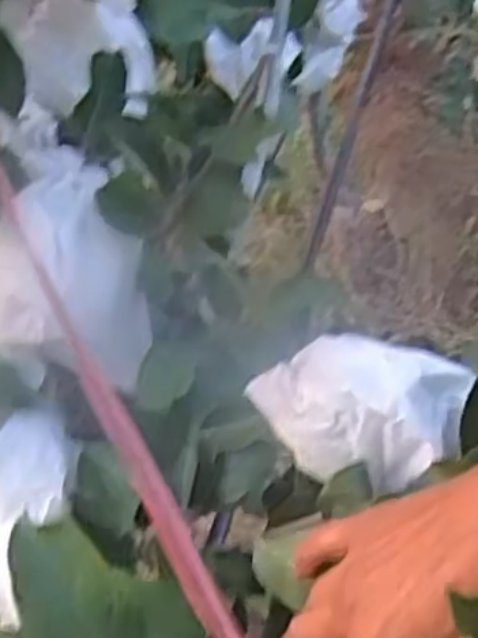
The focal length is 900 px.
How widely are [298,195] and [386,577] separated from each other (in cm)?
130.2

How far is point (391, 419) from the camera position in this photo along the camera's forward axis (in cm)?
42.1

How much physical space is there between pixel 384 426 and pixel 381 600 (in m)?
0.098

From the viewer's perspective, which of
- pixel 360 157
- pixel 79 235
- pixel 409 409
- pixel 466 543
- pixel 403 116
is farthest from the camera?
pixel 403 116

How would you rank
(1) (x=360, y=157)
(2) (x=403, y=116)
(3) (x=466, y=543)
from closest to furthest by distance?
1. (3) (x=466, y=543)
2. (1) (x=360, y=157)
3. (2) (x=403, y=116)

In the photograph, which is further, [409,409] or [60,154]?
[60,154]

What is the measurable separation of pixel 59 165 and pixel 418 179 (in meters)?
1.394

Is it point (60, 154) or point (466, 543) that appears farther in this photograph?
point (60, 154)

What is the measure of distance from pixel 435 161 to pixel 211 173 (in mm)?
1469

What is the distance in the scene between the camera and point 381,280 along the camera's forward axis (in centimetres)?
154.5

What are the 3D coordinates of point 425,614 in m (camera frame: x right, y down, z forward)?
(0.071, 0.112, 0.334)

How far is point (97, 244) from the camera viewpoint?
17.93 inches

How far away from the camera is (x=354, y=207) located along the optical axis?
60.64 inches

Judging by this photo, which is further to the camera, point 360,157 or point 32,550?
point 360,157

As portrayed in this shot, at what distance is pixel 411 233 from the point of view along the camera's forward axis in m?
1.651

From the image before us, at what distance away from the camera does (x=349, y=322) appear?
1.441m

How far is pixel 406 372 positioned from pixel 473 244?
4.453 feet

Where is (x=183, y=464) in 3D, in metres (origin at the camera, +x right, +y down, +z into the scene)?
(-0.030, 0.079, 0.489)

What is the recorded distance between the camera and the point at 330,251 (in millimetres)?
1488

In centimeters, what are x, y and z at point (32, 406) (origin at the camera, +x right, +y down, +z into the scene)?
(-11.1, 4.7, 48.8)

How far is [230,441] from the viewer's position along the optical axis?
1.556 feet

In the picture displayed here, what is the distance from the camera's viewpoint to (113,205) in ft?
1.559

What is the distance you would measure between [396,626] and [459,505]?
53mm
